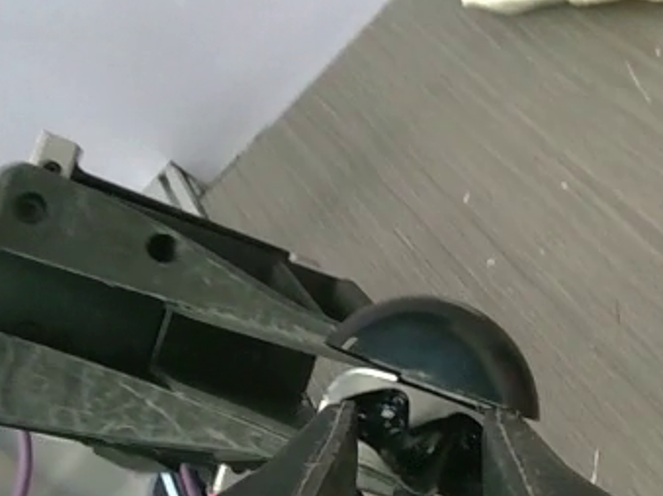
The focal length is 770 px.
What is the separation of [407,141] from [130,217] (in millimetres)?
390

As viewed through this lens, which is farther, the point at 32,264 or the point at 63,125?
the point at 63,125

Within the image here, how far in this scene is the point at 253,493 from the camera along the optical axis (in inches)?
3.87

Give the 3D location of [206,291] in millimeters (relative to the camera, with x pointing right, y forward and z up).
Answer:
(-30, 194, -11)

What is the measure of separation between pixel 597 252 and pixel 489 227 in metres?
0.078

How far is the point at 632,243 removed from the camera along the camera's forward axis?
16.49 inches

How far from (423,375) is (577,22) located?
1.431ft

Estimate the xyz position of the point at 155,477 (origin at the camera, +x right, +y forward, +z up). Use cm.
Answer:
(-12.9, 57.1, -17.0)

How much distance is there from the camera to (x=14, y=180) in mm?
198

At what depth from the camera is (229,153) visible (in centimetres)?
75.9

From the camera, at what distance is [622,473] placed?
0.363 metres

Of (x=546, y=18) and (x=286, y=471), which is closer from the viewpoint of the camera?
(x=286, y=471)

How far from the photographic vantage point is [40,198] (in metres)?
0.200

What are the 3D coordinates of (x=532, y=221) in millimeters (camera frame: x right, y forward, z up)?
(125, 468, 16)

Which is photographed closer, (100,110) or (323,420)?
(323,420)

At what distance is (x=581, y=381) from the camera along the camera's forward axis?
39.9 cm

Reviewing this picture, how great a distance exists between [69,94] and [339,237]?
26.8 cm

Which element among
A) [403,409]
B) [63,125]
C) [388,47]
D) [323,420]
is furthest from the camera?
[63,125]

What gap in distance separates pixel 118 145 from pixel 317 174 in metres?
0.203

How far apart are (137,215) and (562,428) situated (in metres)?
0.279

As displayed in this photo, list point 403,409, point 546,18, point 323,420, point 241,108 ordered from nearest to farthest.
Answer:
1. point 323,420
2. point 403,409
3. point 546,18
4. point 241,108

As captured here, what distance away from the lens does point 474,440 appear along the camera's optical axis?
0.150 meters

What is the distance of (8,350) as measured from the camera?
19.4 centimetres
